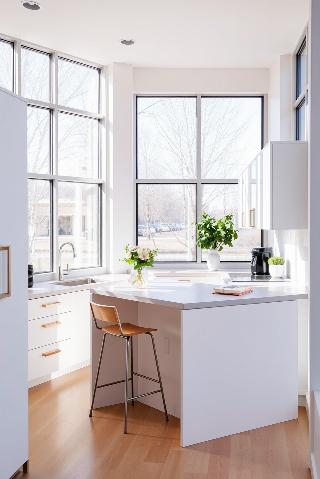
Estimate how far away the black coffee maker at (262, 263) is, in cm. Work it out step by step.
Edges: (262, 247), (262, 275)
Physical size ≈ 30.0 cm
Apparent size = 275 - 247 = 28 px
Focal length ≈ 430 px
Distance from the camera = focal length * physical size / apparent size = 430 * 30.0 / 28 = 460.7 cm
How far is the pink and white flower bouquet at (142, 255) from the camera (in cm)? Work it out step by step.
Edges: (122, 260), (154, 260)
Physical size ≈ 25.1 cm
Apparent size = 154 - 122 = 32 px
Distance from the camera = focal length * physical size / apparent size = 430 * 25.1 / 32 = 337.3 cm
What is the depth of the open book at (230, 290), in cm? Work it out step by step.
Edges: (213, 288), (252, 291)
Physical size ≈ 28.7 cm
Apparent size = sqrt((252 - 213)^2 + (291 - 288)^2) = 39 px
Distance from the camera = focal length * physical size / apparent size = 430 * 28.7 / 39 = 316.4 cm
